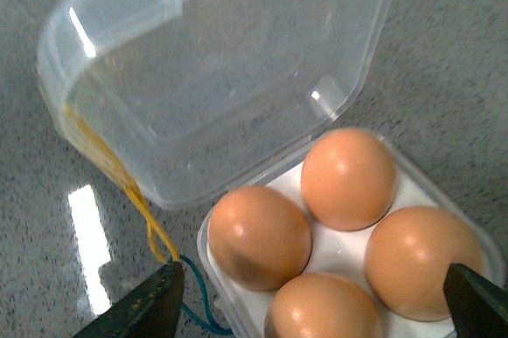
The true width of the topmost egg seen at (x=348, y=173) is 39 mm.
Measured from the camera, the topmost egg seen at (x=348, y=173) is 135 mm away.
